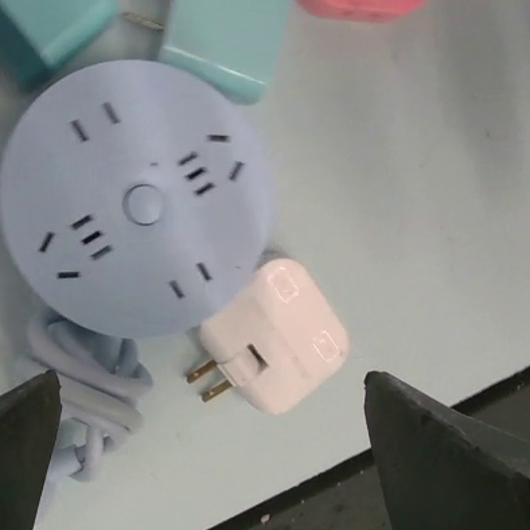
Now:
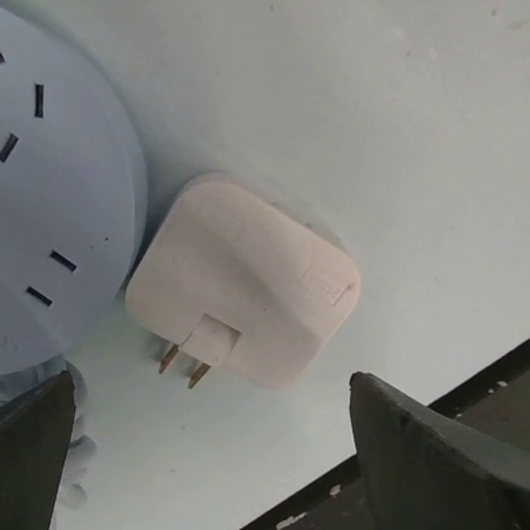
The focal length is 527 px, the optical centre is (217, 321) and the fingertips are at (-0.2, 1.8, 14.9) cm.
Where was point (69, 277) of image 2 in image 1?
[202, 284]
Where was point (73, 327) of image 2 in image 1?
[187, 319]
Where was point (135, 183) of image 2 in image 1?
[264, 243]
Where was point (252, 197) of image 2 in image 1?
[310, 278]
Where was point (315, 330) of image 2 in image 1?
[314, 376]
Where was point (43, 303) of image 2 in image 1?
[177, 295]
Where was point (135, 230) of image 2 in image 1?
[251, 269]
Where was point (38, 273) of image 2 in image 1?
[183, 274]
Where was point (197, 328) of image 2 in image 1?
[238, 354]
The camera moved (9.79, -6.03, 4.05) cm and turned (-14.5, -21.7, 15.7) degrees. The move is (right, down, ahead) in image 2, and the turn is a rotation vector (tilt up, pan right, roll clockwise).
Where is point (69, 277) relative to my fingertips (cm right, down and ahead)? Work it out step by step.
In image 1: (202, 284)
Lens distortion: small
With the camera's turn undone = (202, 284) rotated by (14.5, 21.7, -15.7) degrees = (382, 114)
Shift in x = 382 - 69 = 313 px
Pixels from centre = 382 - 217 = 165 px
Depth = (focal length * move right - pixels from centre * move ahead) / shift = (527 * 9.79 - 165 * 4.05) / 313 = (5159.33 - 668.25) / 313 = 4491.08 / 313 = 14.3 cm
Right of the camera = (x - centre x) * depth / focal length = (69 - 217) * 14.3 / 527 = -4.0 cm
Down from the camera = (y - centre y) * depth / focal length = (277 - 321) * 14.3 / 527 = -1.2 cm
Offset = (right, down, depth) - fingertips = (-4.0, -1.2, 14.3) - (-0.2, 1.8, 14.9) = (-3.8, -3.0, -0.6) cm
Between the fingers? no
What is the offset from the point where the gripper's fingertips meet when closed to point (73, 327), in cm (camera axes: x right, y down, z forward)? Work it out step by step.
In image 1: (187, 319)
Lens distortion: small
With the camera's turn undone = (187, 319) rotated by (14.5, 21.7, -15.7) degrees = (375, 159)
Shift in x = 375 - 73 = 302 px
Pixels from centre = 375 - 217 = 158 px
Depth = (focal length * move right - pixels from centre * move ahead) / shift = (527 * 9.79 - 158 * 4.05) / 302 = (5159.33 - 639.9) / 302 = 4519.43 / 302 = 15.0 cm
Right of the camera = (x - centre x) * depth / focal length = (73 - 217) * 15.0 / 527 = -4.1 cm
Down from the camera = (y - centre y) * depth / focal length = (327 - 321) * 15.0 / 527 = 0.2 cm
Offset = (right, down, depth) - fingertips = (-4.1, 0.2, 15.0) - (-0.2, 1.8, 14.9) = (-3.9, -1.6, 0.1) cm
Between the fingers? maybe
